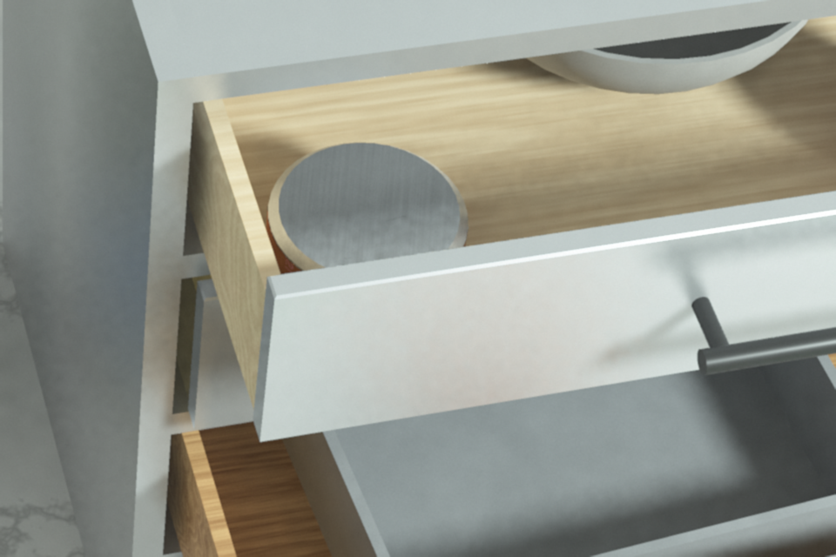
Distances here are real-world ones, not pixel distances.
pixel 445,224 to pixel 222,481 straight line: 27 centimetres
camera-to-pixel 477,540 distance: 152 centimetres
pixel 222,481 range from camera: 153 centimetres
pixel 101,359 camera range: 149 centimetres
